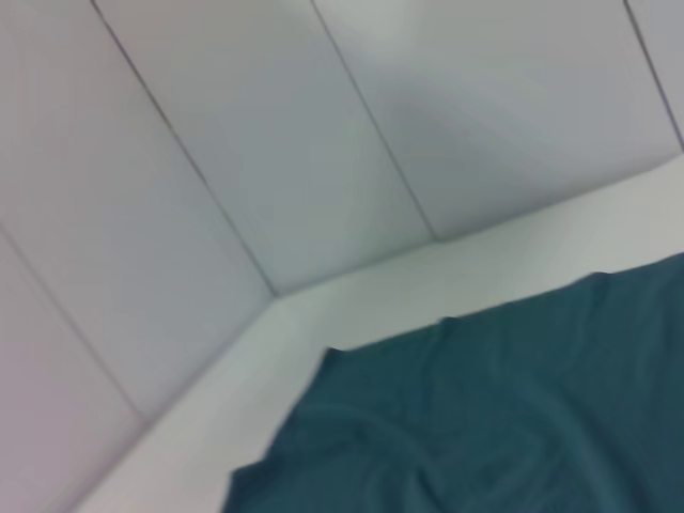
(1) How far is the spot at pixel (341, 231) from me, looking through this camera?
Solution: 116.9 cm
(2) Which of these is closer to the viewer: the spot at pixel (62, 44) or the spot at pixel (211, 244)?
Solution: the spot at pixel (62, 44)
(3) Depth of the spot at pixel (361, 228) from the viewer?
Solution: 114.6 cm
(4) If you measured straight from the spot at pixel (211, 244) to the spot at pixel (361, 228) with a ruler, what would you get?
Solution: 29.1 cm
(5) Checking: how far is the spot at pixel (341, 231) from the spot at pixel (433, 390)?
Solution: 55.4 cm
